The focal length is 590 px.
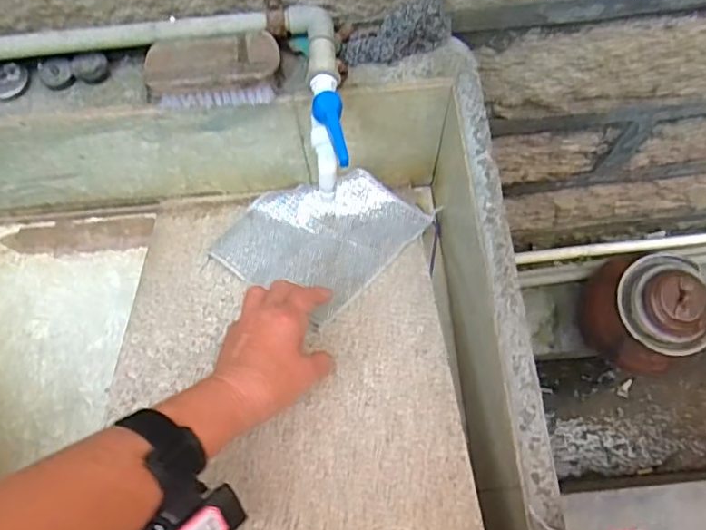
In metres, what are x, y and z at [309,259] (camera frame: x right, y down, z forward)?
(-0.047, -0.006, 0.642)

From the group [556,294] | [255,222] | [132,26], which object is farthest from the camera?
[556,294]

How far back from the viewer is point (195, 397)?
15.28 inches

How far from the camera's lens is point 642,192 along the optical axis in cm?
111.0

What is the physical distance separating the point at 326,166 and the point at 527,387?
0.842 ft

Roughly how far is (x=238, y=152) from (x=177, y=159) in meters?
0.069

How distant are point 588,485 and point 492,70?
3.336 ft

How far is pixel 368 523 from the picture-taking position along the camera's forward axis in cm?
43.7

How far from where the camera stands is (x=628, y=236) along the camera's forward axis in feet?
4.354

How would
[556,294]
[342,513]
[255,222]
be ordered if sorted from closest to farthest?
[342,513], [255,222], [556,294]

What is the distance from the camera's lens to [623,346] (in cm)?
110.1

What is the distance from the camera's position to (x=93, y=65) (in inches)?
23.62

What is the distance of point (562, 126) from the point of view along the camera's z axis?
0.847 m

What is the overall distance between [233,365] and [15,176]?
42.7 centimetres

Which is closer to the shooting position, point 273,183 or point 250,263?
point 250,263

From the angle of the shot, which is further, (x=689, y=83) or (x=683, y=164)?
(x=683, y=164)

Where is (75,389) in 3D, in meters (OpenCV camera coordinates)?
(-0.319, 0.144, 0.674)

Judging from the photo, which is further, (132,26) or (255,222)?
(255,222)

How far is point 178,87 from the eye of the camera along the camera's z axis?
1.816 feet

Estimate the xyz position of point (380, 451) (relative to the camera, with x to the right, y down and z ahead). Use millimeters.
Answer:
(23, 153, 478)

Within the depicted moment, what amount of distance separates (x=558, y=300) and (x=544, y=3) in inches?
32.06

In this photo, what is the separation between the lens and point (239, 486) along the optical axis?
0.463 metres

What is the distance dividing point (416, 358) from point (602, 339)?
0.727 meters
